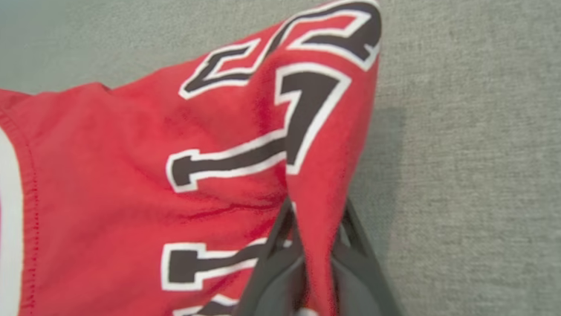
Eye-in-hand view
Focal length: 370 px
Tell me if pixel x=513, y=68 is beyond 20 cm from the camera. nope
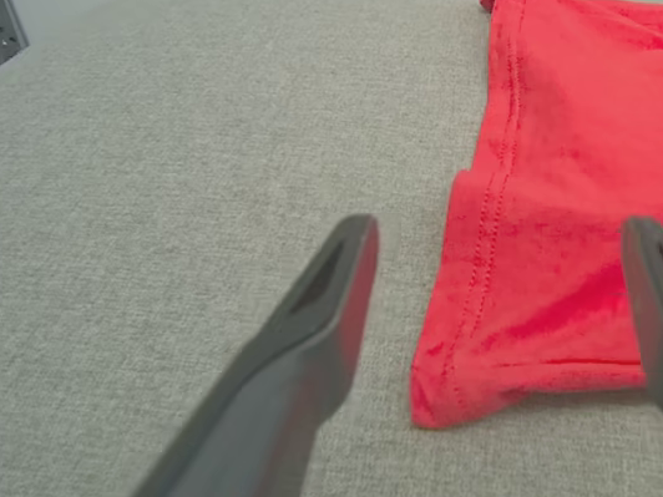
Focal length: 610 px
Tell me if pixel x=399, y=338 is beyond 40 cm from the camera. nope
